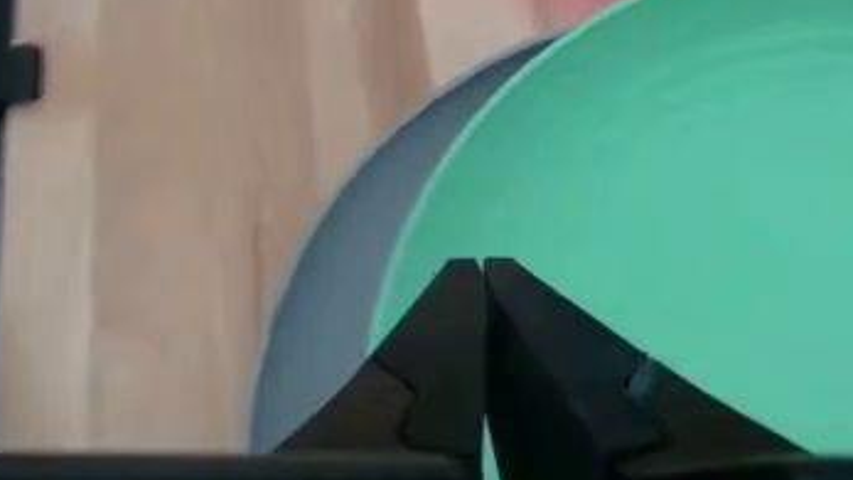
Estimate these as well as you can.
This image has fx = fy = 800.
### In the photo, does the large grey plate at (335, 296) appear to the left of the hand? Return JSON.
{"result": true}

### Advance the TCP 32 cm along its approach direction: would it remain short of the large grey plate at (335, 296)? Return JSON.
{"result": false}

